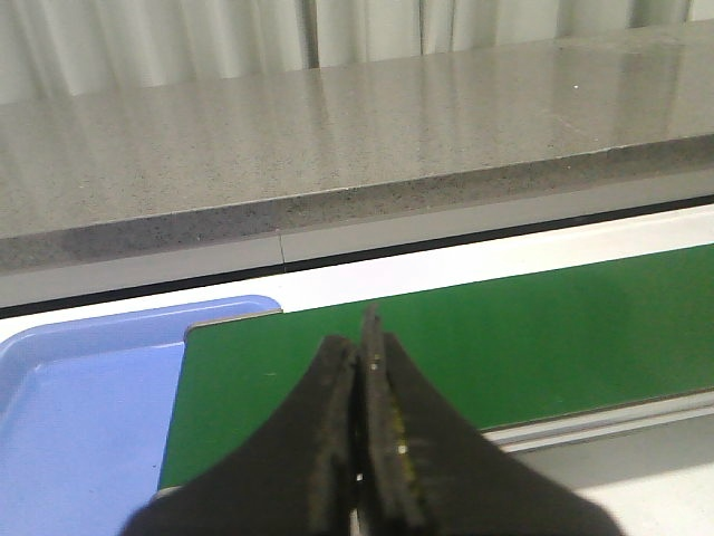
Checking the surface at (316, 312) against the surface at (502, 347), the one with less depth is the surface at (502, 347).
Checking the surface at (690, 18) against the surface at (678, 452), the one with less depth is the surface at (678, 452).
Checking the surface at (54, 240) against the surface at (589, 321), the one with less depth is the surface at (589, 321).
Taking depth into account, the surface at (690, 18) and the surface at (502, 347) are 120.8 centimeters apart.
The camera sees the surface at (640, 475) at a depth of 36.7 centimeters.
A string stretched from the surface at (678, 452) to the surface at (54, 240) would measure 58.7 centimeters.
